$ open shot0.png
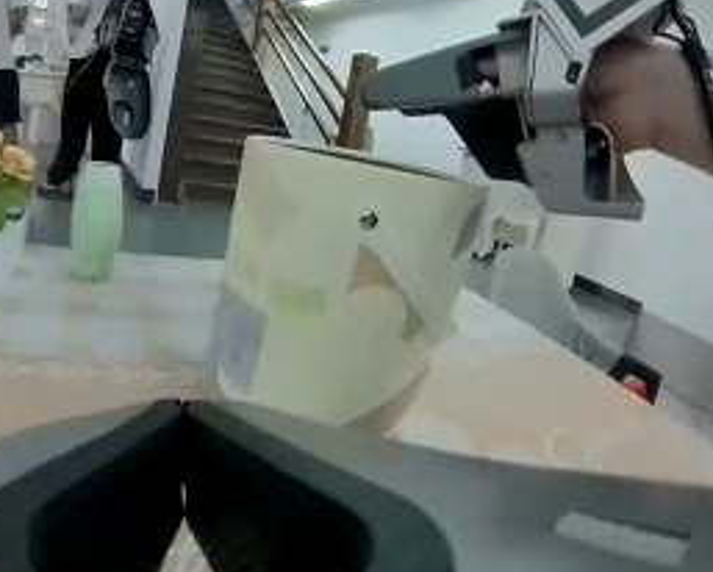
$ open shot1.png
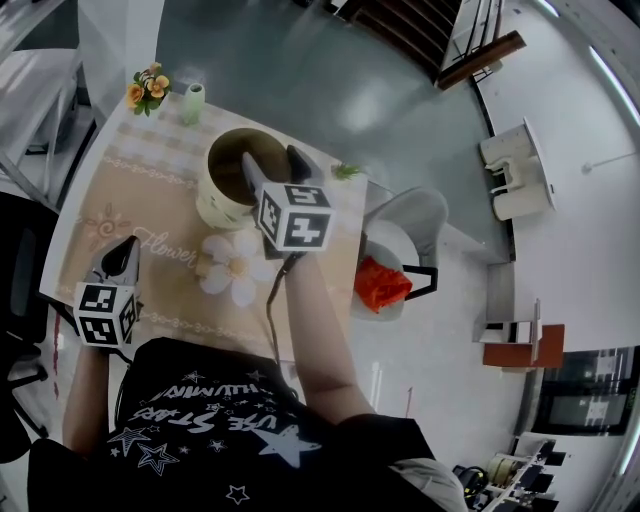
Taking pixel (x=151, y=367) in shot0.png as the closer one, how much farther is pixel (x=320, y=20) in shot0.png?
about 4.575 m

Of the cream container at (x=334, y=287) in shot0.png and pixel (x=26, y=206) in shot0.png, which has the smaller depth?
the cream container at (x=334, y=287) in shot0.png

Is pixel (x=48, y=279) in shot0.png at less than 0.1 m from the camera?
no

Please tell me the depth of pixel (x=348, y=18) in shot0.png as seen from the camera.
about 4.538 m

